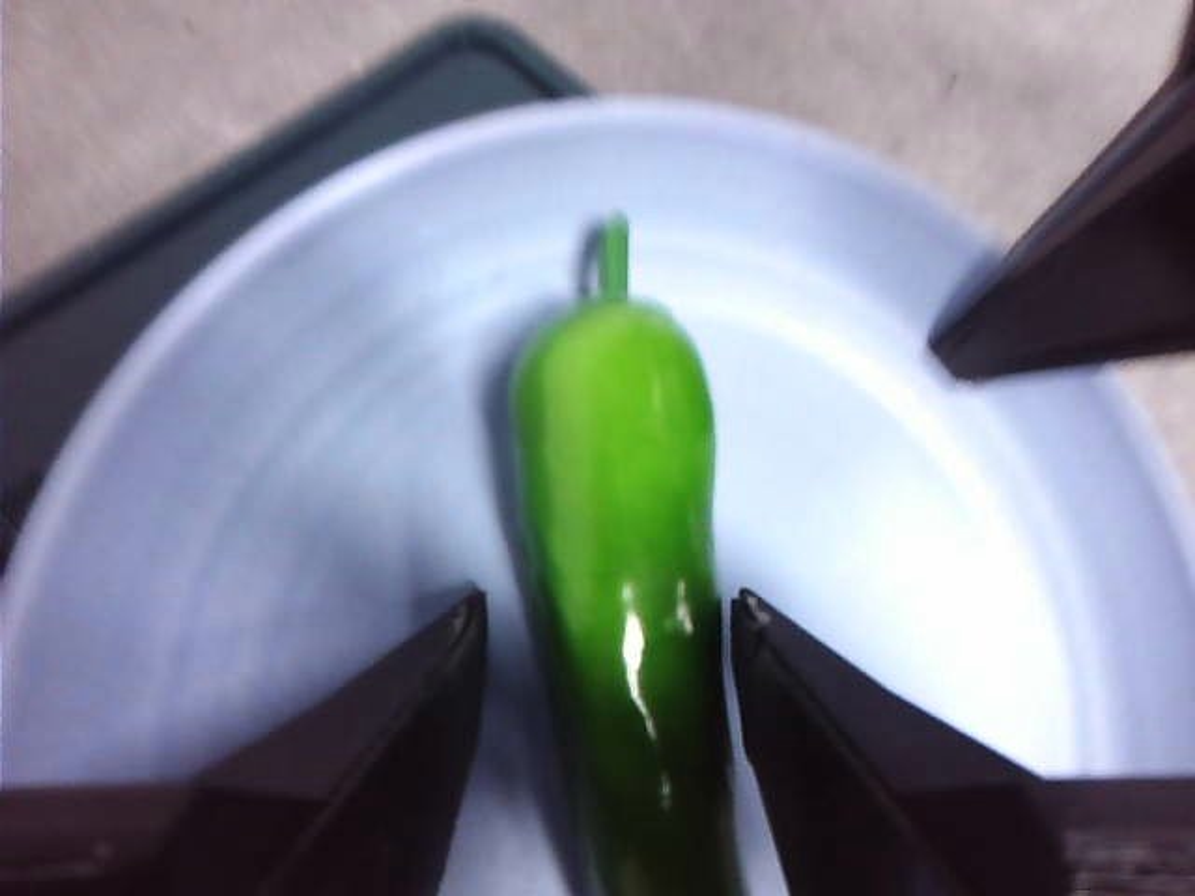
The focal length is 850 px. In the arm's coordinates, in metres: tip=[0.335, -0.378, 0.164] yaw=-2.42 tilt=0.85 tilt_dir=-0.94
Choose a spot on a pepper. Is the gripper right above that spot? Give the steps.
Pepper: pixel (617, 486)
Spot straight below the gripper: (610, 620)
Error right in the picture: about -0.001 m
Error up in the picture: about 0.014 m
Picture right, in the arm's axes = (cos(yaw), sin(yaw)) = (cos(-2.42), sin(-2.42)) = (-0.751, -0.661)
Picture up, in the arm's axes = (-sin(yaw), cos(yaw)) = (0.661, -0.751)
Move = error right * picture right + error up * picture up = -0.001 * (-0.751, -0.661) + 0.014 * (0.661, -0.751) = (0.010, -0.010) m
Target = tip + move = (0.335, -0.378) + (0.010, -0.010) = (0.345, -0.388) m
Length of the move = sqrt(0.010^2 + (-0.010)^2) = 0.014 m
Lined up (within 0.02 m)? 0.014 < 0.02, so yes
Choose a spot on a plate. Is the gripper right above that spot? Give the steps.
Plate: pixel (897, 525)
Spot straight below the gripper: (610, 620)
Error right in the picture: about 0.063 m
Error up in the picture: about 0.030 m
Picture right, in the arm's axes = (cos(yaw), sin(yaw)) = (cos(-2.42), sin(-2.42)) = (-0.751, -0.661)
Picture up, in the arm's axes = (-sin(yaw), cos(yaw)) = (0.661, -0.751)
Move = error right * picture right + error up * picture up = 0.063 * (-0.751, -0.661) + 0.030 * (0.661, -0.751) = (-0.027, -0.064) m
Target = tip + move = (0.335, -0.378) + (-0.027, -0.064) = (0.308, -0.442) m
Length of the move = sqrt((-0.027)^2 + (-0.064)^2) = 0.069 m
Lined up (within 0.02 m)? 0.069 >= 0.02, so no
